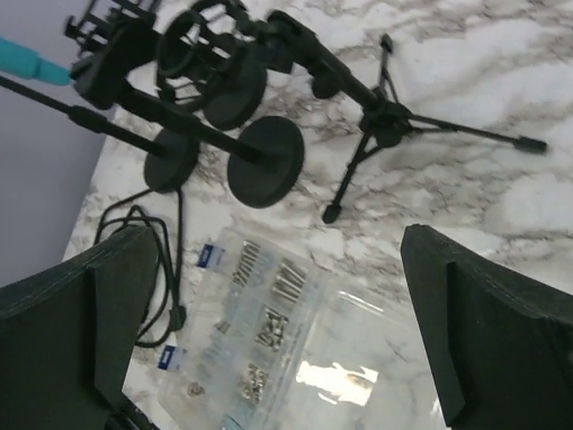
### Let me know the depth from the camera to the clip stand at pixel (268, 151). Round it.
The picture puts the clip stand at pixel (268, 151) at a depth of 50 cm.

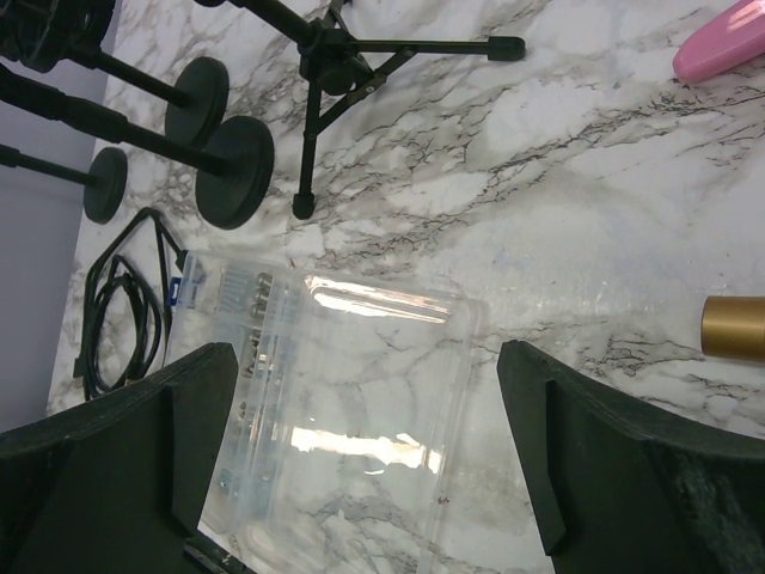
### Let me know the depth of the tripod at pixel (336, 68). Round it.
The picture puts the tripod at pixel (336, 68) at a depth of 29 cm.

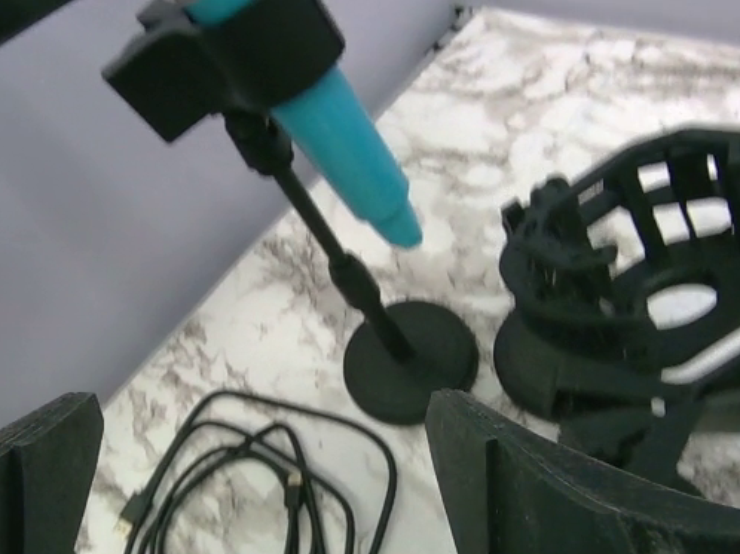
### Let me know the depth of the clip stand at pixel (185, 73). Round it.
The picture puts the clip stand at pixel (185, 73) at a depth of 24 cm.

